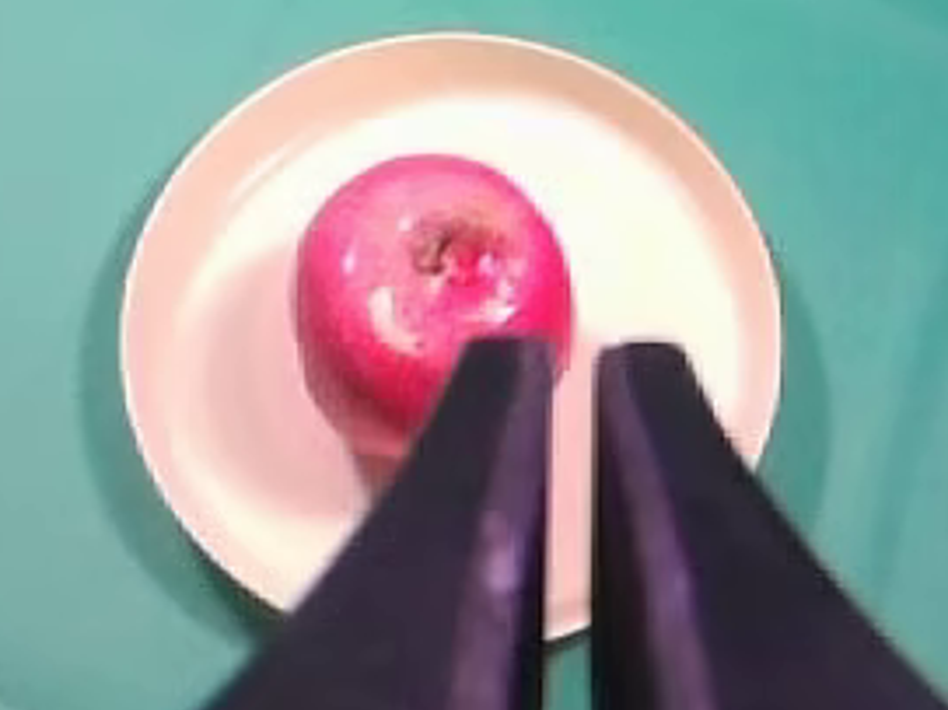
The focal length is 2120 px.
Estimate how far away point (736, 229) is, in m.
0.556
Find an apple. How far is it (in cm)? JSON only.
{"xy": [428, 267], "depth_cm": 49.3}
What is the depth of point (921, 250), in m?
0.575
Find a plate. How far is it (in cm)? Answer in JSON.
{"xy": [652, 187], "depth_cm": 57.0}
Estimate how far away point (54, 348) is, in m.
0.534
